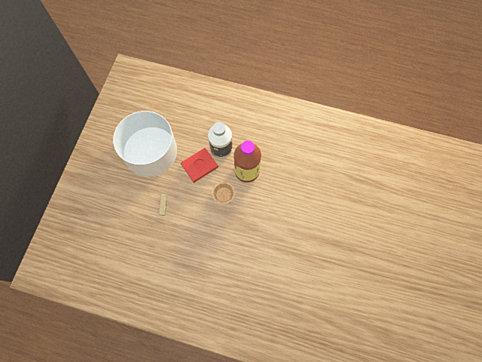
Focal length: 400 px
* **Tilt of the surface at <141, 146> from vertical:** 90 degrees
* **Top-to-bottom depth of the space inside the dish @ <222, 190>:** 0.015 metres
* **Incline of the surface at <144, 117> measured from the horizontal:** 89 degrees
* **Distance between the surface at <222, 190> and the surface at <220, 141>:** 0.130 metres
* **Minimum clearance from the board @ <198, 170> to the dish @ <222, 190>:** 0.042 metres
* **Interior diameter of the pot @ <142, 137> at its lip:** 0.140 metres
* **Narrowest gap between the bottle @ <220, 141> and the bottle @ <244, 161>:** 0.030 metres
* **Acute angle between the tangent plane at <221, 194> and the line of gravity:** 89 degrees
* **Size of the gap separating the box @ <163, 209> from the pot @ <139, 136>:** 0.054 metres
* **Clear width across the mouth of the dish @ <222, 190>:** 0.049 metres
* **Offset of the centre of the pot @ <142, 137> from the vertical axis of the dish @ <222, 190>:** 0.228 metres
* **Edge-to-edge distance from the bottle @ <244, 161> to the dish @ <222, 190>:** 0.027 metres
